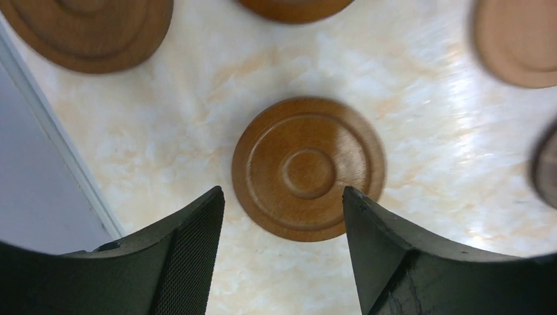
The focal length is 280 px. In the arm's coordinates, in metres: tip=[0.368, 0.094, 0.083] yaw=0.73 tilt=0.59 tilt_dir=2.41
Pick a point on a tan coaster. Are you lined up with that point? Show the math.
Tan coaster: pixel (308, 152)
Going straight down, the gripper lands at: (289, 163)
Error right in the image: about 0.013 m
Error up in the image: about 0.009 m
Image right, in the arm's axes = (cos(yaw), sin(yaw)) = (cos(0.73), sin(0.73)) = (0.745, 0.667)
Image up, in the arm's axes = (-sin(yaw), cos(yaw)) = (-0.667, 0.745)
Move = error right * image right + error up * image up = 0.013 * (0.745, 0.667) + 0.009 * (-0.667, 0.745) = (0.004, 0.015) m
Goal = tip + move = (0.368, 0.094) + (0.004, 0.015) = (0.372, 0.109) m
Distance to move = sqrt(0.004^2 + 0.015^2) = 0.016 m
Lined up (within 0.02 m)? 0.016 < 0.02, so yes
